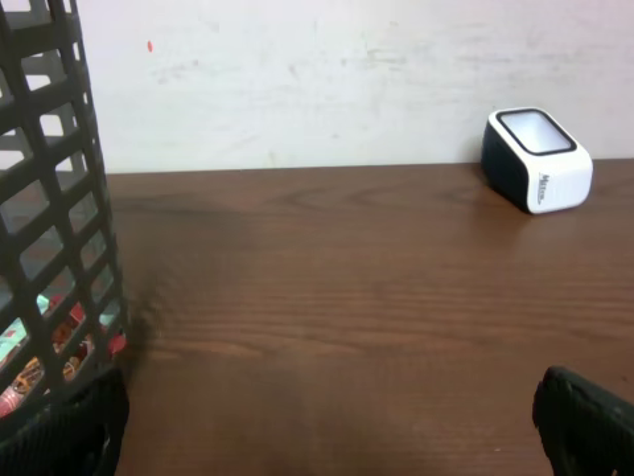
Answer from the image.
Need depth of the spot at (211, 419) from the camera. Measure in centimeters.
approximately 27.4 cm

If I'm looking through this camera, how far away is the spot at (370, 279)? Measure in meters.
approximately 0.390 m

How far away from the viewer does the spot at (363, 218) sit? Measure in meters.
approximately 0.480 m

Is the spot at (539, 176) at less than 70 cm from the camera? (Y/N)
Y

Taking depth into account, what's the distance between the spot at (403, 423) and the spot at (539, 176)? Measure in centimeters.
approximately 31.8 cm

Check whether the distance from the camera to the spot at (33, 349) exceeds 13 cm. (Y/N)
Y

